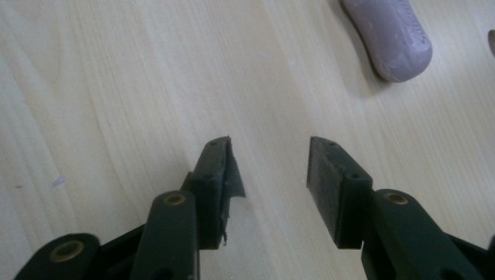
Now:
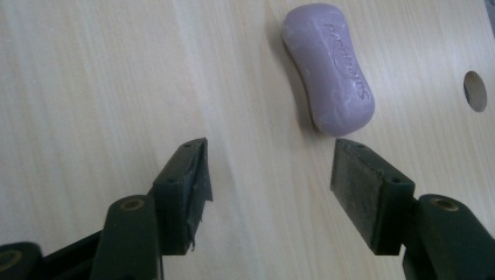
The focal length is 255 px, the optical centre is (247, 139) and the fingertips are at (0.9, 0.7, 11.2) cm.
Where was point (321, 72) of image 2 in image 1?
[384, 22]
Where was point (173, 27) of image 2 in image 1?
out of view
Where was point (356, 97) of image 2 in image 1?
[418, 42]
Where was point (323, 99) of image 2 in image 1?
[390, 46]
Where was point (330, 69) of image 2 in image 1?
[394, 18]
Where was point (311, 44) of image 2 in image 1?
[373, 0]
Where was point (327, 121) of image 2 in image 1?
[395, 66]
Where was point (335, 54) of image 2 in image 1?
[396, 4]
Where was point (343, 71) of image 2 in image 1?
[405, 19]
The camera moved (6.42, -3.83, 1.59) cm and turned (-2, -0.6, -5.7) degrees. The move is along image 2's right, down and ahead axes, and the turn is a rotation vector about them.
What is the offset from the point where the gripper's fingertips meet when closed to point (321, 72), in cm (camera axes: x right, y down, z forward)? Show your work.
Same point in image 1: (384, 22)
Lens distortion: small
Corrected for the turn = (384, 22) rotated by (2, 0.6, 5.7) degrees = (401, 25)
Shift in x = 401 − 321 = 80 px
Pixels from centre = 401 − 247 = 154 px
Depth = (focal length × move right − pixels from centre × move ahead) / shift = (255 × 6.42 − 154 × 1.59) / 80 = (1637.1 − 244.86) / 80 = 1392.24 / 80 = 17.4 cm
Right of the camera = (x − centre x) × depth / focal length = (321 − 247) × 17.4 / 255 = 5.0 cm
Down from the camera = (y − centre y) × depth / focal length = (72 − 139) × 17.4 / 255 = -4.6 cm
Offset = (right, down, depth) − fingertips = (5.0, -4.6, 17.4) − (0.9, 0.7, 11.2) = (4.1, -5.3, 6.2) cm
Between the fingers? no
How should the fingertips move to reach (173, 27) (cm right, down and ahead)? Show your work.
Same point in image 1: out of view, so can't triangulate
Estimated depth ≈ 15.6 cm
Right of the camera = (x − centre x) × depth / focal length = (173 − 247) × 15.6 / 255 = -4.5 cm
Down from the camera = (y − centre y) × depth / focal length = (27 − 139) × 15.6 / 255 = -6.9 cm
Offset = (right, down, depth) − fingertips = (-4.5, -6.9, 15.6) − (0.9, 0.7, 11.2) = (-5.4, -7.6, 4.4) cm
Between the fingers? no
